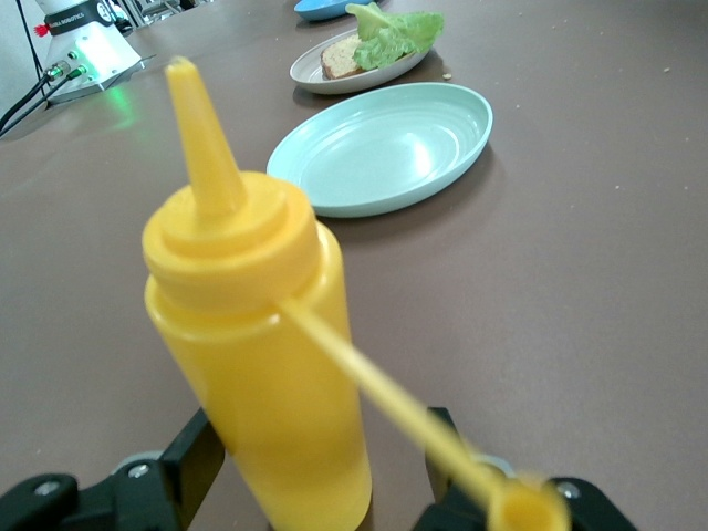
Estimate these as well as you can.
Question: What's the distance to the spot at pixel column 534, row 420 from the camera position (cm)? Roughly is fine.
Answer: 19

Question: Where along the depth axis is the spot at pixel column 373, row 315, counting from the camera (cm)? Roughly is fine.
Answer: 26

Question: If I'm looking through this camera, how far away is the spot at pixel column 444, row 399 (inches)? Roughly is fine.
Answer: 8

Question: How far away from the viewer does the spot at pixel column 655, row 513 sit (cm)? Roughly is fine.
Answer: 15

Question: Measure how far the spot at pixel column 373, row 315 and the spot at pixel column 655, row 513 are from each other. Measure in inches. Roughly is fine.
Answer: 6

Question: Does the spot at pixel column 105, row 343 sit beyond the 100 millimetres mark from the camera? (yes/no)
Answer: Yes.

